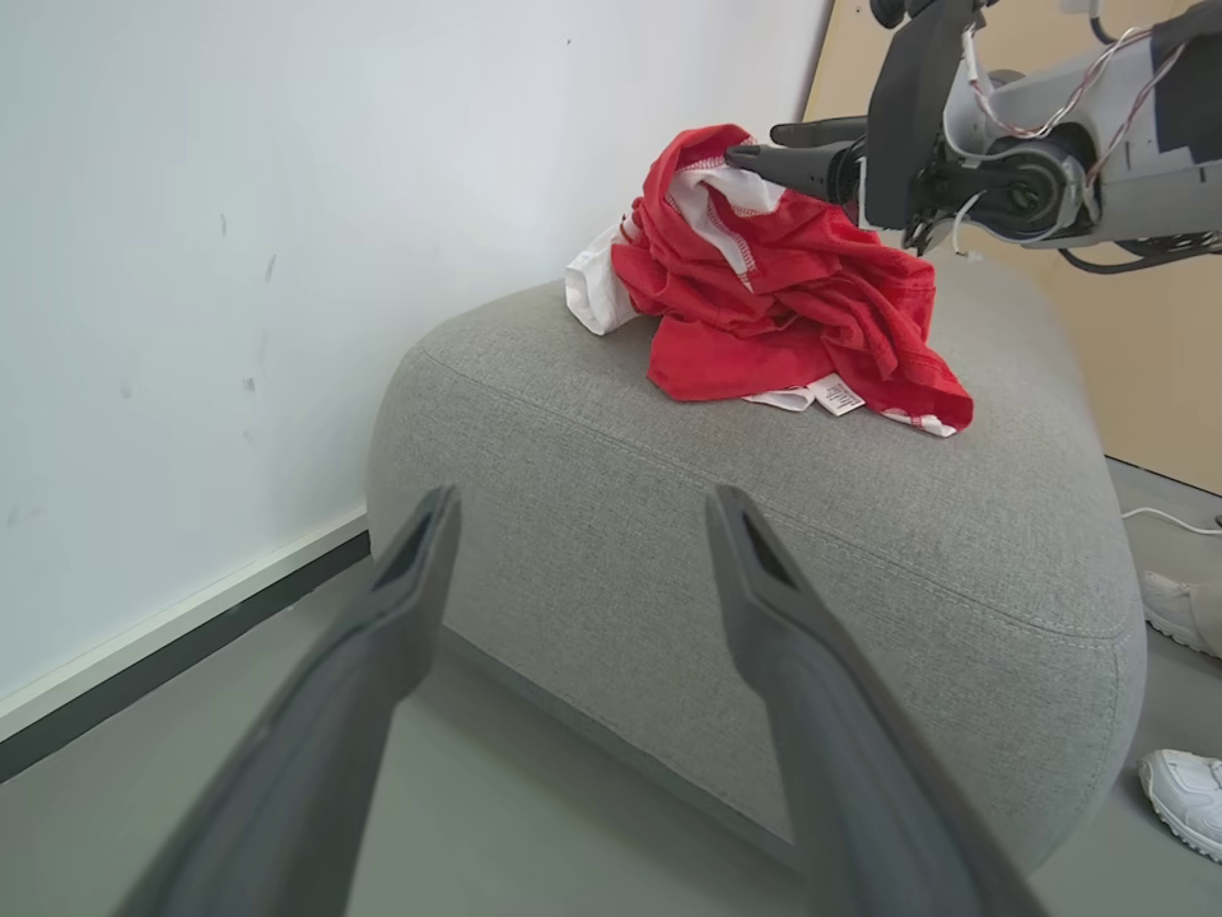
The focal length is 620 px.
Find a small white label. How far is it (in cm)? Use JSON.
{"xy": [829, 390], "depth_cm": 42.0}
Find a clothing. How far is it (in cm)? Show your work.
Location: (789, 301)
Edges: (631, 210), (946, 435)
Apparent span = sqrt((946 - 631)**2 + (435 - 210)**2) = 387 px
Physical span ~ 25.6 cm
Depth = focal length * physical span / apparent span = 620 * 25.6 / 387 = 41.0 cm
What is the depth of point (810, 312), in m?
0.396
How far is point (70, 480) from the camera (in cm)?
41.3
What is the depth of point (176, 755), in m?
0.491
